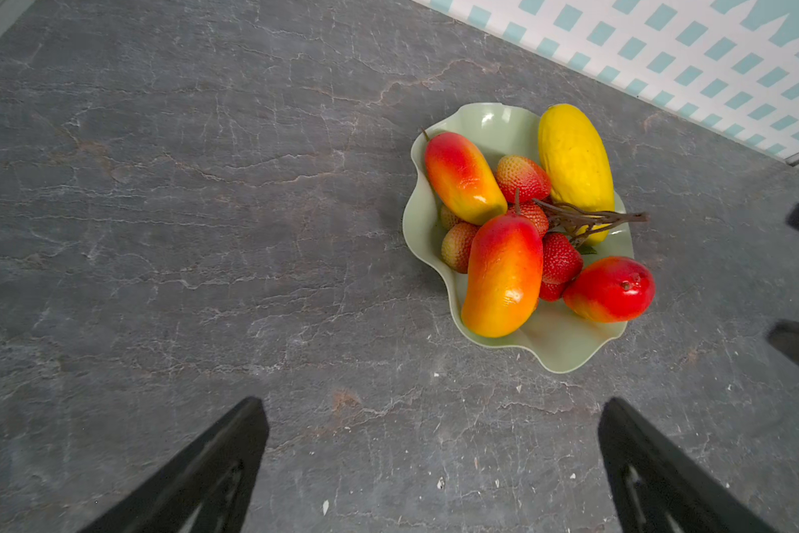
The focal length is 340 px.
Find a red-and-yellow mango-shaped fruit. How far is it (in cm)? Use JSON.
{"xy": [456, 165], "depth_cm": 25.6}
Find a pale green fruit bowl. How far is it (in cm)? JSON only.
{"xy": [563, 339], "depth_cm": 27.1}
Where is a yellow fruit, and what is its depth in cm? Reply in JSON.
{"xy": [573, 155], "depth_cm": 29.2}
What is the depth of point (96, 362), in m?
0.207
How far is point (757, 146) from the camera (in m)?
0.672
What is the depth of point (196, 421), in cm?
21.2
